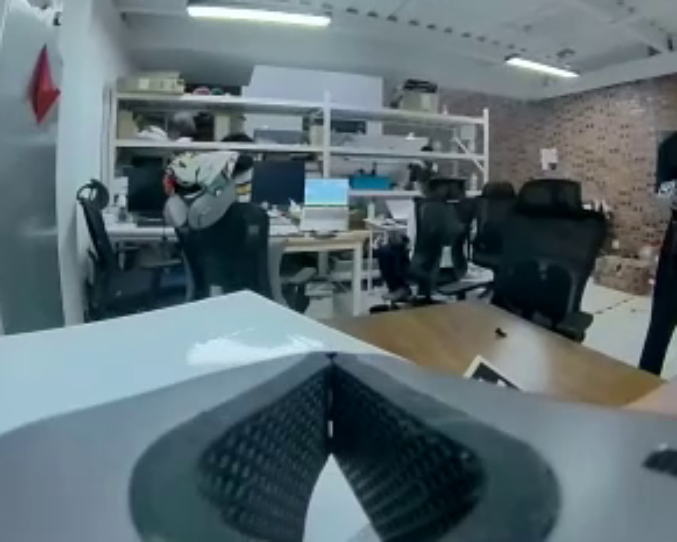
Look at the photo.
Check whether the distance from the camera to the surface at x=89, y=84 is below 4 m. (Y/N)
Y
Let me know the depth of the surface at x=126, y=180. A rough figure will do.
About 2.6 m
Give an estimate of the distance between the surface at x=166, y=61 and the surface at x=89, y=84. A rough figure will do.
About 1.5 m
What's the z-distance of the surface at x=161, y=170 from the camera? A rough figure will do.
About 2.7 m
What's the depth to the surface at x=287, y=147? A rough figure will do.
About 3.1 m
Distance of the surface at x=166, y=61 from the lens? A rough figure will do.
About 3.2 m
